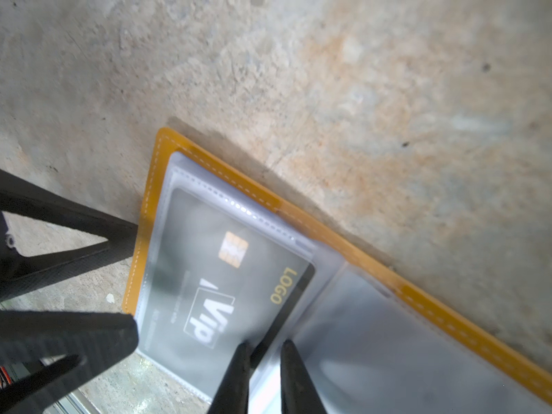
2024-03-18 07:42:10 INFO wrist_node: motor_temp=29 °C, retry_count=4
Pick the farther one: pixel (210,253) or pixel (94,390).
pixel (94,390)

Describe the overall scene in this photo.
A flat holder with clear plastic sleeves and a stitched coloured border lies on a mottled, stained grey surface. A dark grey card printed with "Vip" and "LOGO" sits in one of the sleeves. Black gripper parts reach in from the left and bottom of the view.

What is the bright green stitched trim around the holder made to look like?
The stitched trim is yellow-orange, not bright green.

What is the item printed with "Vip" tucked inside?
A clear plastic sleeve

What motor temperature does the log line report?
29 °C

